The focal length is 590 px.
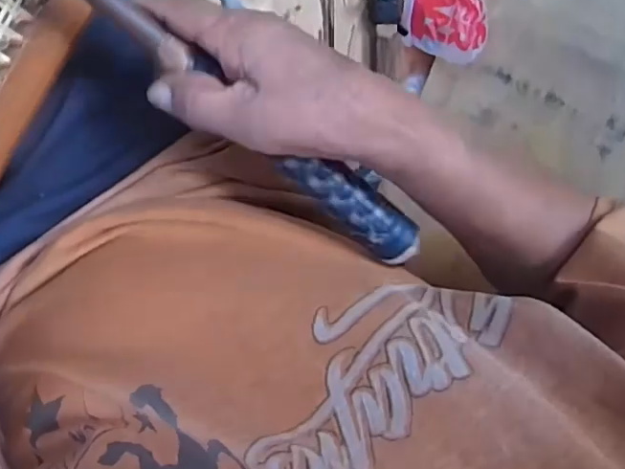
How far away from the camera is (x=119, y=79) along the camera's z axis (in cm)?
33.2

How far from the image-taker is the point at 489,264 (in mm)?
350

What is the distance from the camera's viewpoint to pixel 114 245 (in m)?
0.324

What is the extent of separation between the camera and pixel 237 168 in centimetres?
36.3

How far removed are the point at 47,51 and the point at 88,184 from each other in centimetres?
9.3

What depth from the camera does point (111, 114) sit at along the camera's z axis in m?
0.340

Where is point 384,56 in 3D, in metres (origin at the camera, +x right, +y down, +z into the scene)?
(0.068, -0.150, 0.504)

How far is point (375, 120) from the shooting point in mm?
263

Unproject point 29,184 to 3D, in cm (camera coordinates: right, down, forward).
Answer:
(-18.0, -2.9, 34.6)

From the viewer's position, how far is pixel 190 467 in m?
0.235

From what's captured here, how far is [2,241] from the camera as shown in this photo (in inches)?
14.08

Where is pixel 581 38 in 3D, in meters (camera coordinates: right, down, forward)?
(0.228, -0.134, 0.426)

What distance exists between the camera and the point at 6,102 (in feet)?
0.998
